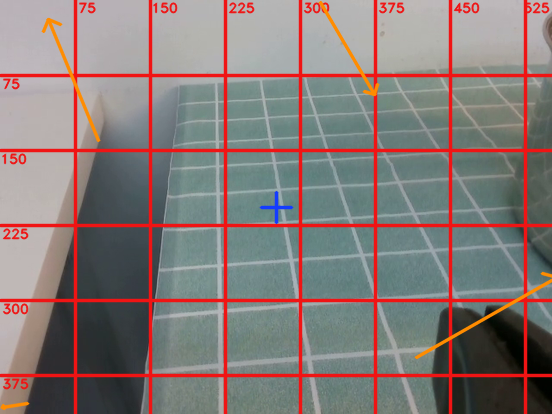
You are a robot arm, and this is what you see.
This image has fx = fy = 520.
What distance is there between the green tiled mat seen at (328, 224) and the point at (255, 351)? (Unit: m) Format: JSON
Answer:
{"answer_m": 0.126}
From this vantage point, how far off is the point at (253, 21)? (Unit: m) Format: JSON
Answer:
{"answer_m": 0.549}
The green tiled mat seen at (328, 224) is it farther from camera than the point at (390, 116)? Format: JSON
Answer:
{"answer": false}
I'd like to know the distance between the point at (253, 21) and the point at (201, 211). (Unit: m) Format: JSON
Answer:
{"answer_m": 0.248}
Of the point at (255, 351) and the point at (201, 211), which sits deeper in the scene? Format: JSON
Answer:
{"answer": "point at (201, 211)"}
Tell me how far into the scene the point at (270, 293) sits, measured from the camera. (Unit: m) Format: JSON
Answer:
{"answer_m": 0.341}
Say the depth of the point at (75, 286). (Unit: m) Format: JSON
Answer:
{"answer_m": 0.753}
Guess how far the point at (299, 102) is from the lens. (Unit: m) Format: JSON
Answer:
{"answer_m": 0.551}
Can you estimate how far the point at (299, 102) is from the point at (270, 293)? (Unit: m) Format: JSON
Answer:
{"answer_m": 0.273}
